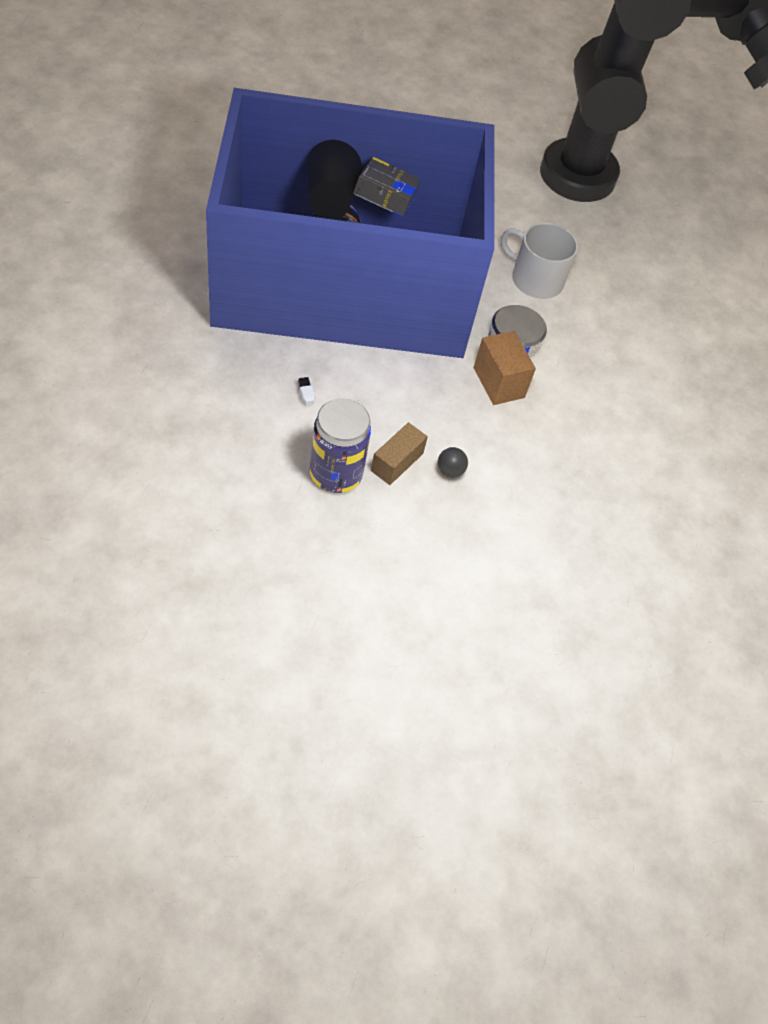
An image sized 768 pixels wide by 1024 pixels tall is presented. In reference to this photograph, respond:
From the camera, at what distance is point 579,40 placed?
6.546ft

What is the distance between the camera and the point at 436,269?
1.360 meters

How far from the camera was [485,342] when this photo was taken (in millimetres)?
1438

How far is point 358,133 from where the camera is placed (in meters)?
1.474

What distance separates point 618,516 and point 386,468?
1.084 ft

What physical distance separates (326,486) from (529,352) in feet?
1.310

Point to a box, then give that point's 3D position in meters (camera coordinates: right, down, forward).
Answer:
(398, 453), at (0.019, -0.079, 1.345)

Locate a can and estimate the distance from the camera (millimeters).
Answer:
(521, 325), 1510 millimeters

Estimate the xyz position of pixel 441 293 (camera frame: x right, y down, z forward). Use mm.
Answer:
(80, -305, 1397)

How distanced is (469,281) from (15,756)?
83.2 centimetres

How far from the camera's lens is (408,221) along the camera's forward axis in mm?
1607

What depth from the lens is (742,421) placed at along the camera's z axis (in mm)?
1507

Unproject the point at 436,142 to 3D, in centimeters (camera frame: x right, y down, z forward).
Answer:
(7.8, -54.6, 147.9)

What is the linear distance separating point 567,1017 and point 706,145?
1.515 meters

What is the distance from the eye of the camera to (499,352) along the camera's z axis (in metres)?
1.431

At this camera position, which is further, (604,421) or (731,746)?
(604,421)

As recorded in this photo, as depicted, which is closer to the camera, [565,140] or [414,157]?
[414,157]

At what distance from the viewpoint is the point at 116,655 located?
1.191 meters

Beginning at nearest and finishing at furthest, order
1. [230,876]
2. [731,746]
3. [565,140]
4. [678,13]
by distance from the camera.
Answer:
1. [230,876]
2. [731,746]
3. [678,13]
4. [565,140]
